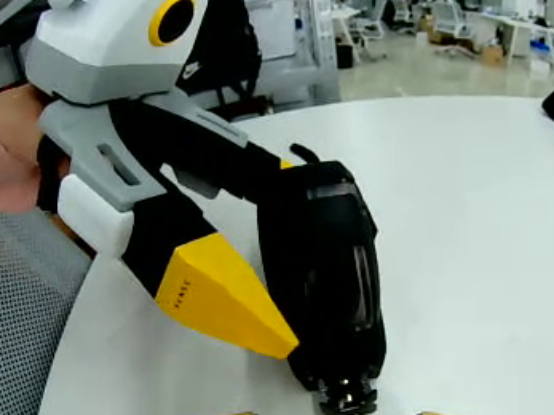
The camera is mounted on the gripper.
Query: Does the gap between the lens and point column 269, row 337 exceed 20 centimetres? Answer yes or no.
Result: no
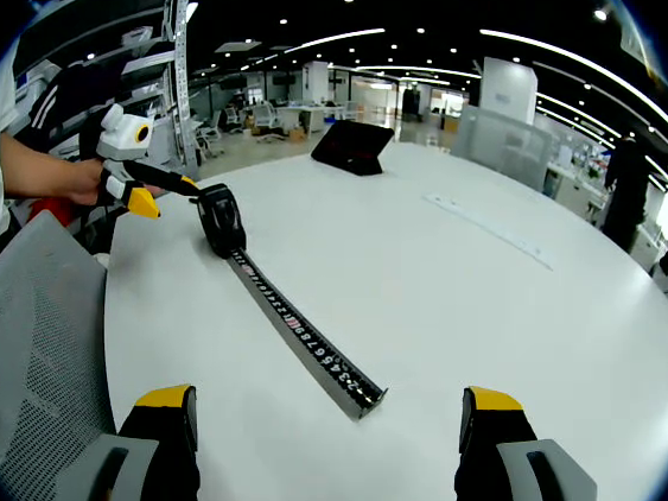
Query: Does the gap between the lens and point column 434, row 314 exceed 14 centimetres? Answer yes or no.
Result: yes
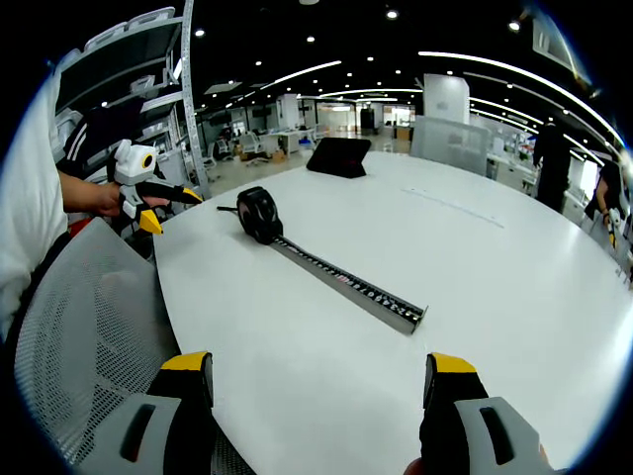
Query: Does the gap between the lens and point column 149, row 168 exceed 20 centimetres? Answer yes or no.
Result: yes
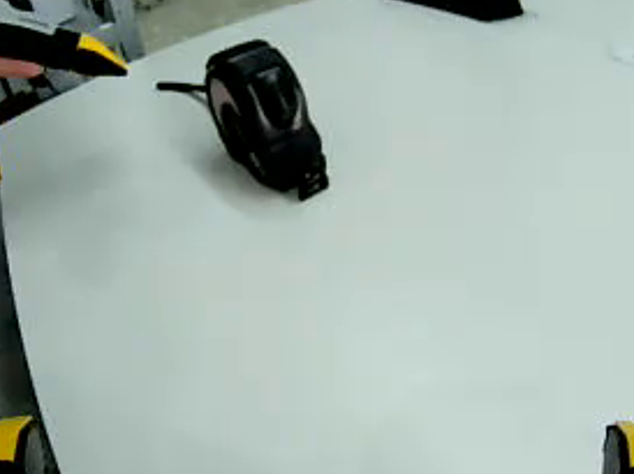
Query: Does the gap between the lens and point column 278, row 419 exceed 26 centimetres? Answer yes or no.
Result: no
